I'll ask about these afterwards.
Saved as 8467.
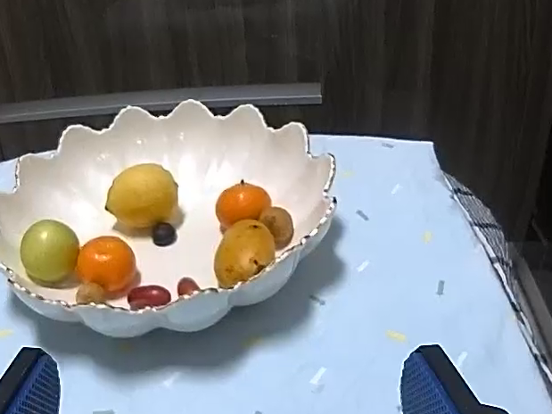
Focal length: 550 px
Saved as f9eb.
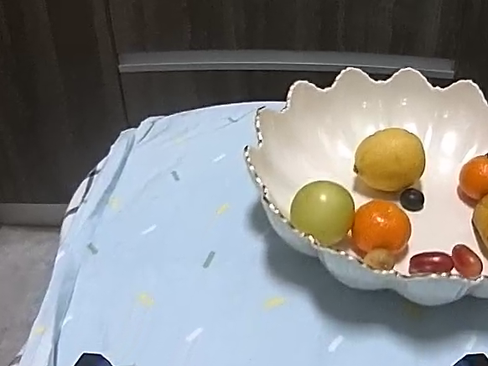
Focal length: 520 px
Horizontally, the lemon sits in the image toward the right.
